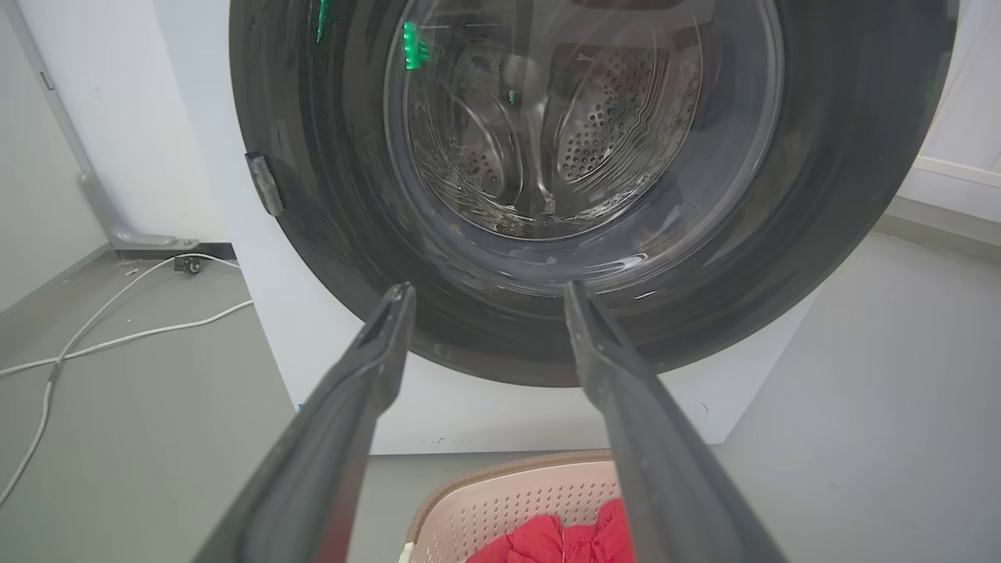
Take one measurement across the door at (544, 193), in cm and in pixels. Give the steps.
Physical size ≈ 48.7 cm
Endpoints: (259, 193), (894, 193)
Size in pixels = 894 − 259 = 635 px
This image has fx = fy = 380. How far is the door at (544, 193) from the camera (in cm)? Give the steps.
Depth = focal length × physical size / size in pixels = 380 × 48.7 / 635 = 29.1 cm
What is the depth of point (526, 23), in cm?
29.8
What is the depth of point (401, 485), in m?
0.546
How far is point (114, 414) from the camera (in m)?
0.631
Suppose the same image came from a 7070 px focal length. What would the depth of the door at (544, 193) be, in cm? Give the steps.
Depth = focal length × physical size / size in pixels = 7070 × 48.7 / 635 = 542.2 cm
